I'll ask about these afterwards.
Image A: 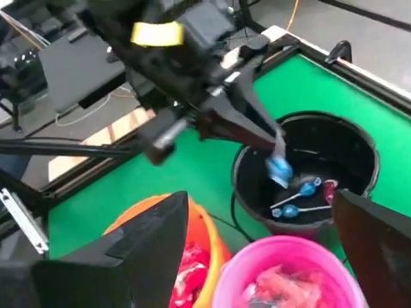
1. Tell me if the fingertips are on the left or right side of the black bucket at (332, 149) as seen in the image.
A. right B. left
B
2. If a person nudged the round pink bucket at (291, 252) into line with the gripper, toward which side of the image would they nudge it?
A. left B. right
A
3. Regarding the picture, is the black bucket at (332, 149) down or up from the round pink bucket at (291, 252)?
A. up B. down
A
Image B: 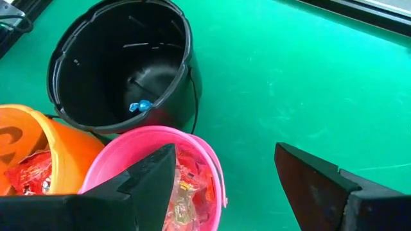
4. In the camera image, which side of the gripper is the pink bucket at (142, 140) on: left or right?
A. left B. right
A
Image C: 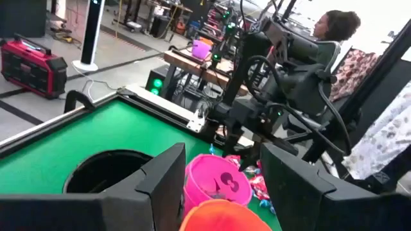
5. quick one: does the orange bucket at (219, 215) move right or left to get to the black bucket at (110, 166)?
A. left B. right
A
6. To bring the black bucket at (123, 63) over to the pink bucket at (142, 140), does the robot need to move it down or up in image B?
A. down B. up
A
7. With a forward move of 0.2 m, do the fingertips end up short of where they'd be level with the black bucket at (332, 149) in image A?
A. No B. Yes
B
